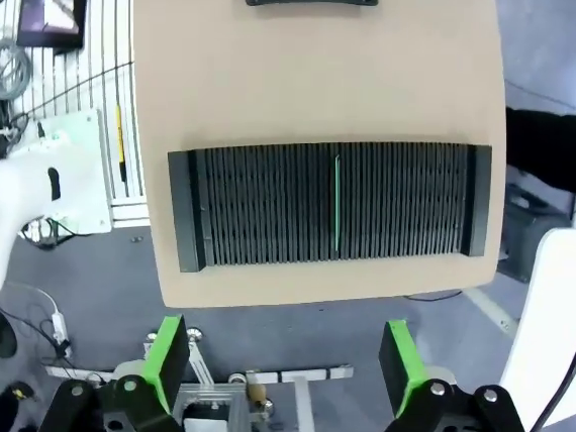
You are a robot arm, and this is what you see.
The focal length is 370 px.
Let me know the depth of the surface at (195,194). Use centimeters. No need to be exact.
Roughly 51 cm.
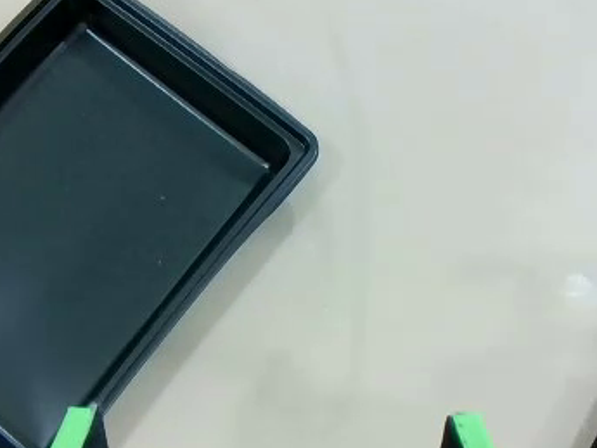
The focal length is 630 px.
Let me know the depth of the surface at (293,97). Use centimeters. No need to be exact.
Roughly 29 cm.
